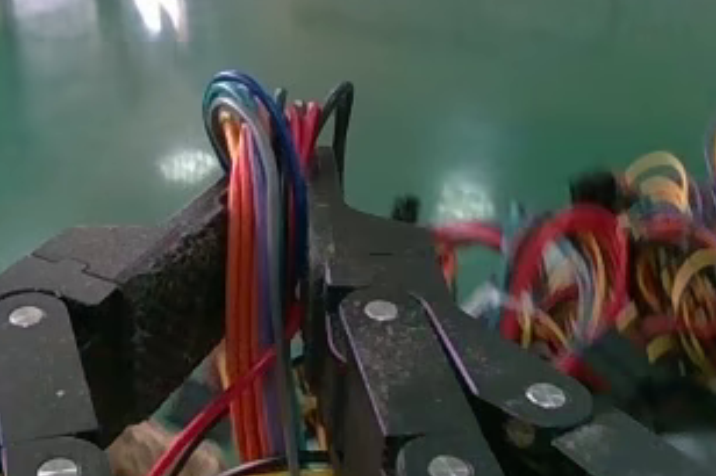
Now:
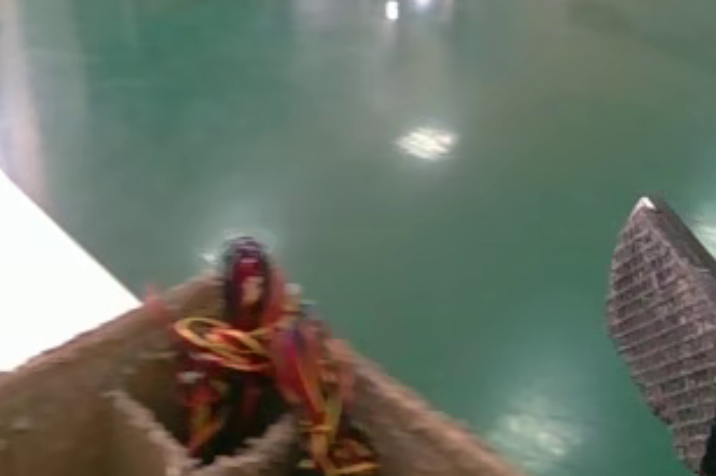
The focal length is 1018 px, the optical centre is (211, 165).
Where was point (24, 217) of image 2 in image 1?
out of view
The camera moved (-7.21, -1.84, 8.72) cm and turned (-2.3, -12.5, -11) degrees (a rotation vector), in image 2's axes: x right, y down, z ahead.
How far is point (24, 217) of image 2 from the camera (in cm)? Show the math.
Match in image 1: out of view, so can't triangulate
Depth by eye ≈ 115.9 cm
